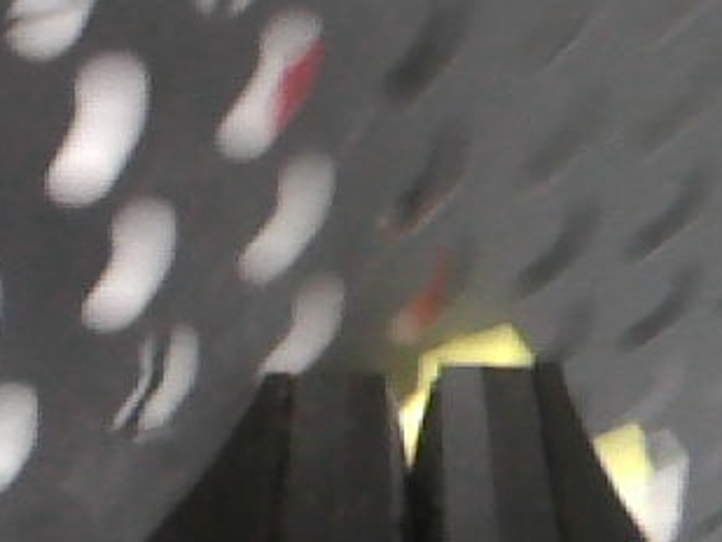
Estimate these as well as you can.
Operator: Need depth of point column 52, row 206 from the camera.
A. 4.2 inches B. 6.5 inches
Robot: A
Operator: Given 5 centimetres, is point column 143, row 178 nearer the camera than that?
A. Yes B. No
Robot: B
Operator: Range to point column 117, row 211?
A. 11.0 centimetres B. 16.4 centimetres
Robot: A
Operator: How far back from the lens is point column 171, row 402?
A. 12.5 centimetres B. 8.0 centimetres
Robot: A
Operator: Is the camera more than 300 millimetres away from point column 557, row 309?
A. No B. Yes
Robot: A
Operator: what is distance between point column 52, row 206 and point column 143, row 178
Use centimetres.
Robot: 0.9 centimetres.
